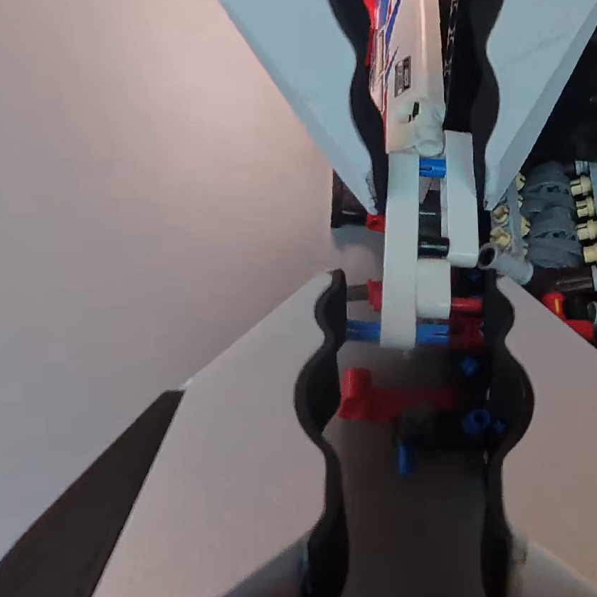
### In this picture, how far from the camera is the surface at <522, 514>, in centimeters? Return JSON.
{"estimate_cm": 6.7}

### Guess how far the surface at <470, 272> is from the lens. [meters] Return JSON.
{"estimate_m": 0.147}

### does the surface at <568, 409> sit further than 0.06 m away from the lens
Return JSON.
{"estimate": true}

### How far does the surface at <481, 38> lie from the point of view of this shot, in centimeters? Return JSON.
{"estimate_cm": 11.0}

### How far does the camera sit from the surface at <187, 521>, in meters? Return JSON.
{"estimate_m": 0.076}

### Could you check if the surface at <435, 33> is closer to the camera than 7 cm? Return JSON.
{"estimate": false}

